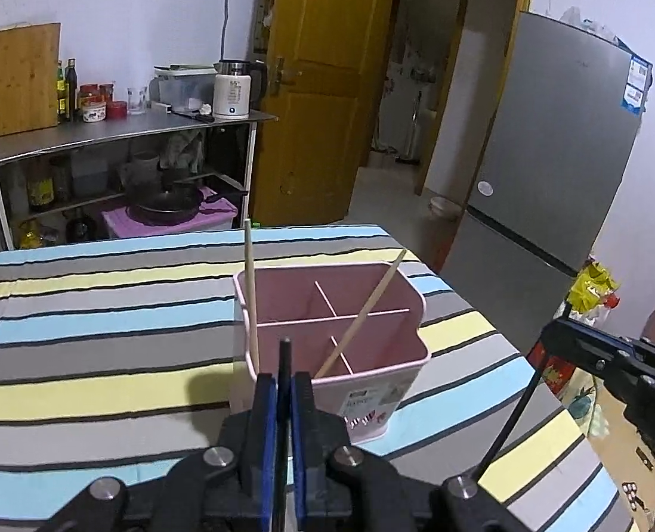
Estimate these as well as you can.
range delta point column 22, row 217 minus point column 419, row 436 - 70.5 cm
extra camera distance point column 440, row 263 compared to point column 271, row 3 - 73.8 cm
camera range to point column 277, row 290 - 29.8 cm
